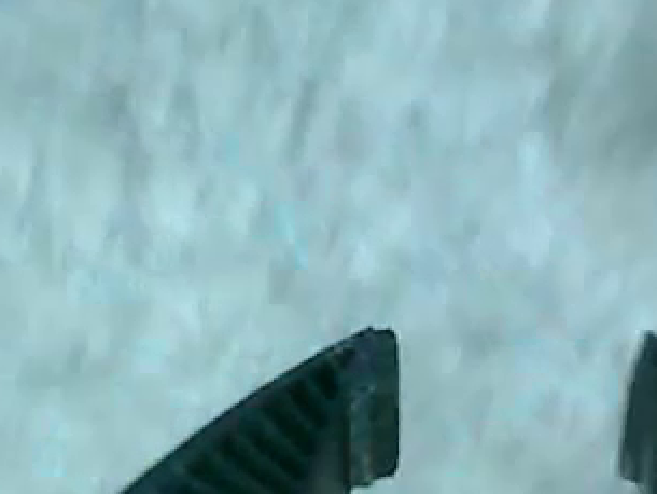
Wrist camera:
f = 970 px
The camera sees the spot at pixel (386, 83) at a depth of 16 cm.
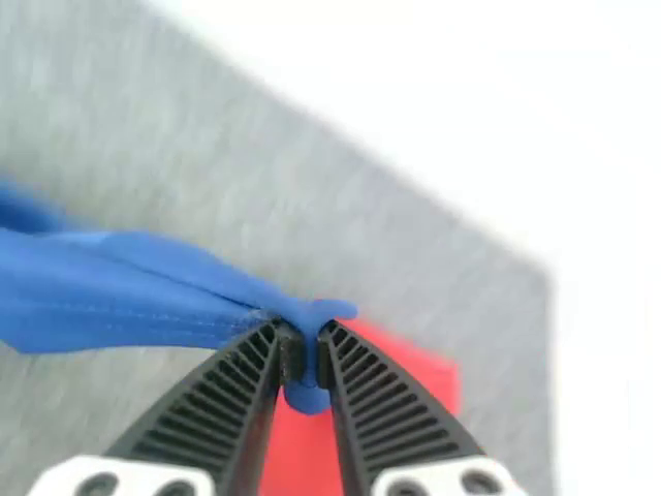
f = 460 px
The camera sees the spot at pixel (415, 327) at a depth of 50 cm.
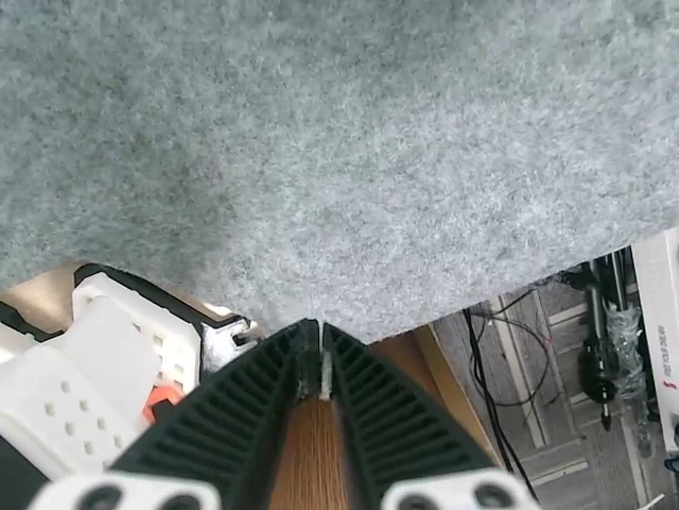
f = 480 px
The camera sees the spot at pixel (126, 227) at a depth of 21 cm.
